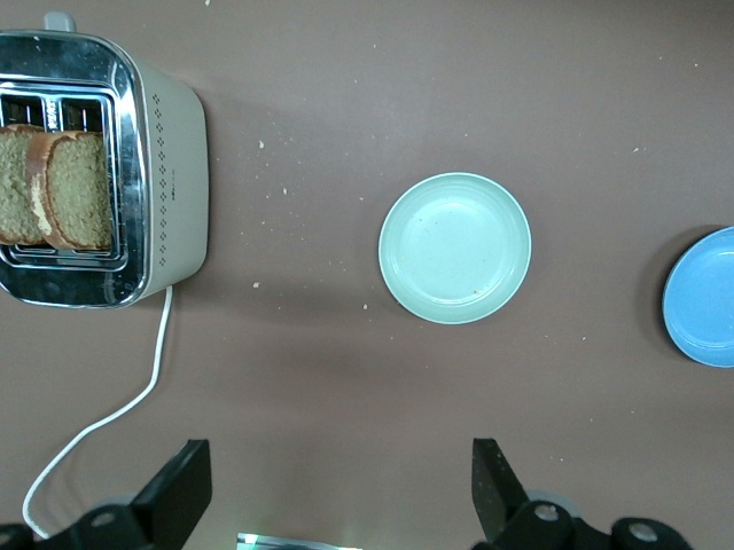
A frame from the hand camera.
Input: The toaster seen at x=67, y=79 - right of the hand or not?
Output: no
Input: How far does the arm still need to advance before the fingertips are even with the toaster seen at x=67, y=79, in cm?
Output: 23.7 centimetres
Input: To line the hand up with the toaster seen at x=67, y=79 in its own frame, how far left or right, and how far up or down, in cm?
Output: 25.3 centimetres left; 21.6 centimetres up
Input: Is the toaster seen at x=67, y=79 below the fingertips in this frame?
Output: no
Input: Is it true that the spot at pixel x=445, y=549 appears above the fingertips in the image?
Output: no
